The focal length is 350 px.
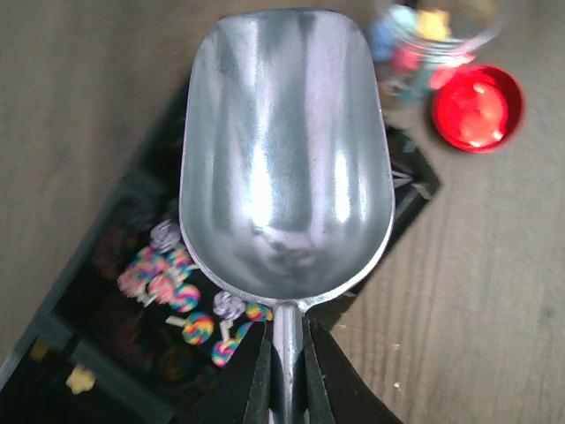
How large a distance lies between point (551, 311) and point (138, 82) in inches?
15.67

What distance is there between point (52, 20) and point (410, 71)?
0.315 m

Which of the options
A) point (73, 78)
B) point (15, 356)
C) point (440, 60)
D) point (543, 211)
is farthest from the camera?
point (73, 78)

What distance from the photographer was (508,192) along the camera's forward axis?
275 mm

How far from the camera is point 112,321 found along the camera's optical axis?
27.5cm

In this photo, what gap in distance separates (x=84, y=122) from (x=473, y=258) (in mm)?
359

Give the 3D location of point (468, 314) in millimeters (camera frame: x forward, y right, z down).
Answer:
(284, 151, 82)

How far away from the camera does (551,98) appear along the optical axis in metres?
0.268

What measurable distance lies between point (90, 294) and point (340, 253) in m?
0.245

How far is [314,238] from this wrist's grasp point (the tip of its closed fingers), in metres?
0.029

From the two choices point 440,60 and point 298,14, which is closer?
point 298,14

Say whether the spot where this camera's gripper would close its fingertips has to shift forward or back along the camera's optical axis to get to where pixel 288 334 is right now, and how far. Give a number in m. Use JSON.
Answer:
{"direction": "back", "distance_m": 0.018}

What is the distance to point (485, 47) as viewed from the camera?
27.1 centimetres

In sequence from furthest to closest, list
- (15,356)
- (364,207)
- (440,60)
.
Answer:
(15,356) > (440,60) > (364,207)

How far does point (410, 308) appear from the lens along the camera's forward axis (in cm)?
28.9

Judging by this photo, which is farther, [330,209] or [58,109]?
[58,109]

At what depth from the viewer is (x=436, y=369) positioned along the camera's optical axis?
0.289 metres

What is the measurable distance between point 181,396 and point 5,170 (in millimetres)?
267

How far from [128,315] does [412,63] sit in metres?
0.296

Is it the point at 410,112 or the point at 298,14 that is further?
the point at 410,112

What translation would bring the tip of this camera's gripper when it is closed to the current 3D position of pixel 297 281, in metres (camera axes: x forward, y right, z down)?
(0.003, 0.003, -0.016)

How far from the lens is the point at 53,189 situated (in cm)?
31.9

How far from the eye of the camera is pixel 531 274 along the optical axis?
277mm

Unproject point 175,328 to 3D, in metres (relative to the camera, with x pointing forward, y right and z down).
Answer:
(0.304, -0.098, 0.100)

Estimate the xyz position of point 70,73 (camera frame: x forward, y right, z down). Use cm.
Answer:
(31.1, -19.6, -12.8)

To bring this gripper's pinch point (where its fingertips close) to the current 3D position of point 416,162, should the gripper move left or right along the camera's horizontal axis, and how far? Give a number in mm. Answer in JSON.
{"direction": "right", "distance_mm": 83}

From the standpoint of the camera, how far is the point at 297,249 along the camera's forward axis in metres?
0.101
